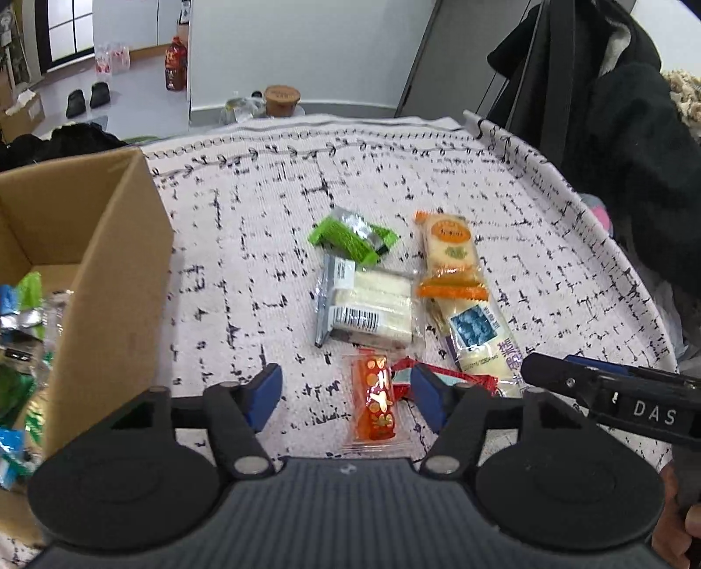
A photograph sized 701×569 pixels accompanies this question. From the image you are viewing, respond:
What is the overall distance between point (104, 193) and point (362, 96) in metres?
1.353

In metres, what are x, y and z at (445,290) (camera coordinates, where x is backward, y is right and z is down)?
(-0.209, 0.065, 0.000)

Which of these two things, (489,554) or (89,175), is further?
(89,175)

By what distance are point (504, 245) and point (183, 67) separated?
158.5 cm

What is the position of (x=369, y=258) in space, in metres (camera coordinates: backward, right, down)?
(-0.236, 0.016, -0.024)

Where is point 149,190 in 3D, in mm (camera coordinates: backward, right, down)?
(-157, -115, -59)

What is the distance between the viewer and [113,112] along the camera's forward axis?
105.7 cm

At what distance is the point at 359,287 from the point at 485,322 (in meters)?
0.093

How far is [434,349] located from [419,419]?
5.2cm

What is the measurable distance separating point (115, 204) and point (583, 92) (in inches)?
19.69

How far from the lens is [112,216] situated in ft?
0.389

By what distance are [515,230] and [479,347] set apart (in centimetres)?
17.1

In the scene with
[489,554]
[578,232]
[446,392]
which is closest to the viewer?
[489,554]

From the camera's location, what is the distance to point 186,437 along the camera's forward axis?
0.503 feet

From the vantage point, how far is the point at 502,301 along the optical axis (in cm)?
25.5

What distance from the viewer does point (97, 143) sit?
68.7cm

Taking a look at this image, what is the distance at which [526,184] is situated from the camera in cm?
37.2

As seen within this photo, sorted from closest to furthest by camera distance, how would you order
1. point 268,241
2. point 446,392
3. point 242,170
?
point 446,392
point 268,241
point 242,170

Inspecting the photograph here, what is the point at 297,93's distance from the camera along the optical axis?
3.383ft

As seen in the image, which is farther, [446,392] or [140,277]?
[140,277]

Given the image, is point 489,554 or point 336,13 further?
point 336,13

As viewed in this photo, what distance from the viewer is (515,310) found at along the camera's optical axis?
25.1 cm

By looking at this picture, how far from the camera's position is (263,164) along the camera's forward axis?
28.9cm
